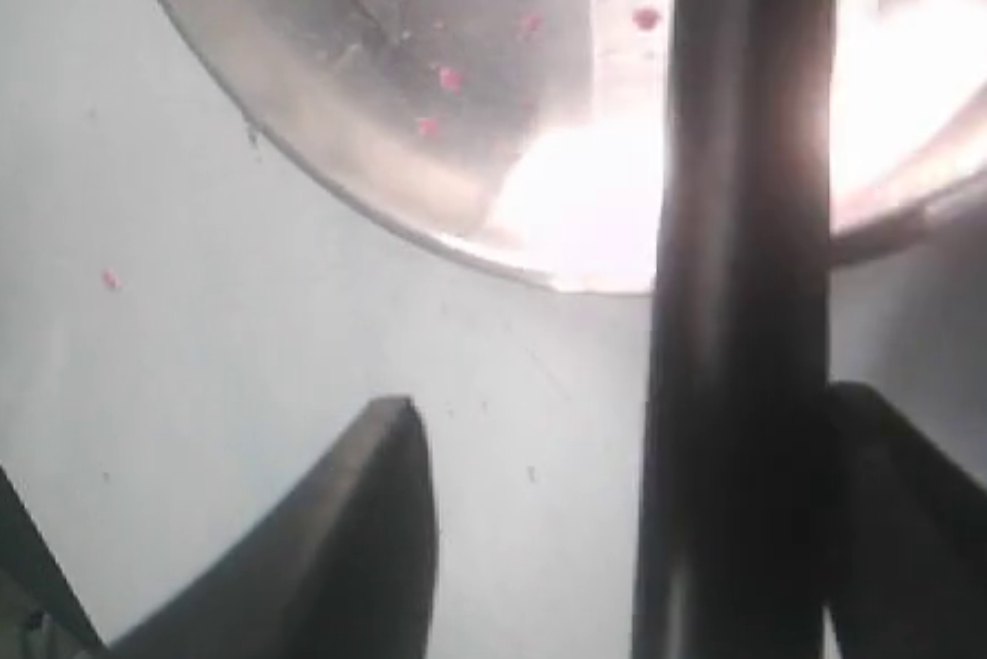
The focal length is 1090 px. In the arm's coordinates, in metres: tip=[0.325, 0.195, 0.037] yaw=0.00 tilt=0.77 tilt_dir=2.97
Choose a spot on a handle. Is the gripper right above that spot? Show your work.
Handle: at (741, 429)
Where the gripper would land: (810, 449)
Offset right in the picture: about 0.018 m (measured parallel to the ground, though from here the point appears left of the landing spot)
Offset up in the picture: about 0.021 m
Picture right, in the arm's axes = (cos(yaw), sin(yaw)) = (cos(0.00), sin(0.00)) = (1.000, 0.000)
Picture up, in the arm's axes = (-sin(yaw), cos(yaw)) = (0.000, 1.000)
Move = offset right * picture right + offset up * picture up = 0.018 * (1.000, 0.000) + 0.021 * (0.000, 1.000) = (0.018, 0.021) m
Target = tip + move = (0.325, 0.195) + (0.018, 0.021) = (0.343, 0.216) m
Distance to move = sqrt(0.018^2 + 0.021^2) = 0.028 m
Lined up (within 0.02 m)? 0.028 >= 0.02, so no
